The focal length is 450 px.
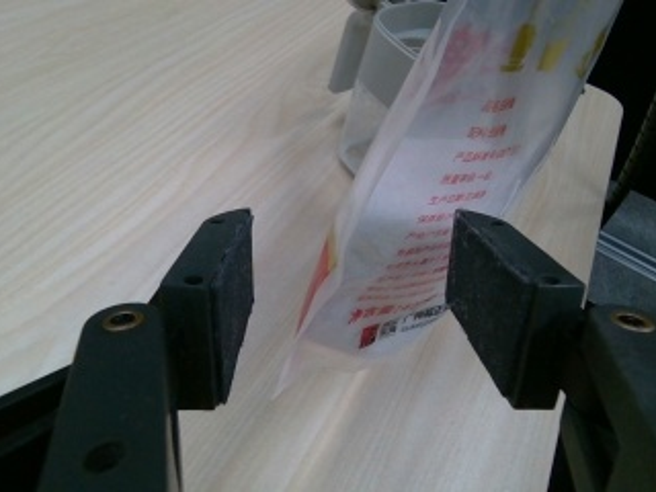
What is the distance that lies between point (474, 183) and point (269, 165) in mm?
203

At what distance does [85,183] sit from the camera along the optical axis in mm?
274

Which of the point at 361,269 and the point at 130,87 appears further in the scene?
the point at 130,87

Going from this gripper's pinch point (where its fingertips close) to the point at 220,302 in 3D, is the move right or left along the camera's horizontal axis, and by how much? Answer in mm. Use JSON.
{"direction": "left", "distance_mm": 28}

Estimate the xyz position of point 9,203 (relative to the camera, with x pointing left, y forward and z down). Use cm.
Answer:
(18.5, 25.4, -2.4)

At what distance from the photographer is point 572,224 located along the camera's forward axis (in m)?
0.336

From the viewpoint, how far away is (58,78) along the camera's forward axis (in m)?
0.328

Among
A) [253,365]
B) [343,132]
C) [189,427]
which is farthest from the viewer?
[343,132]

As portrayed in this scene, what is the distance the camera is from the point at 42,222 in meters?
0.251

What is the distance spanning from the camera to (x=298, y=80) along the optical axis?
0.384m

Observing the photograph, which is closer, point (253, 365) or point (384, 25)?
point (253, 365)

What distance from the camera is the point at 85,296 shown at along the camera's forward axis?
22.9cm

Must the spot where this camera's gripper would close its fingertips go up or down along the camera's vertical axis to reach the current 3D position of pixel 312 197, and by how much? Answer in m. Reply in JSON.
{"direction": "up", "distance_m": 0.035}

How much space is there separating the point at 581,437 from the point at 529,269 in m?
0.029

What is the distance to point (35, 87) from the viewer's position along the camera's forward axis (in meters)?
0.319

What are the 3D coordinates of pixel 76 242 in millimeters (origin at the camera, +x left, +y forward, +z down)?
(141, 247, -2)

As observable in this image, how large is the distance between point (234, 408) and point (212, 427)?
0.50 inches

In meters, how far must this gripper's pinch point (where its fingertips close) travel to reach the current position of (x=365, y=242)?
0.027

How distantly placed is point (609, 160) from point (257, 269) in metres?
0.338

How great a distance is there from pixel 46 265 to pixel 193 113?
155mm

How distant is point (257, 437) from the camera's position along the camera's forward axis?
204 millimetres

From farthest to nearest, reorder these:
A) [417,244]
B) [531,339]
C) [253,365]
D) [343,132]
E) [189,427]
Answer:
1. [343,132]
2. [253,365]
3. [189,427]
4. [417,244]
5. [531,339]

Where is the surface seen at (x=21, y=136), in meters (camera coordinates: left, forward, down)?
(0.201, 0.287, -0.072)

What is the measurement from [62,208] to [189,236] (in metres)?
0.076

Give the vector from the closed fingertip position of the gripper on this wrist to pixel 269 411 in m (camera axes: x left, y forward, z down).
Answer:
(0.037, 0.100, 0.077)

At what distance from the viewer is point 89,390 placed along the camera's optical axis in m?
0.058

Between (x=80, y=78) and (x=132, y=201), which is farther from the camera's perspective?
(x=80, y=78)
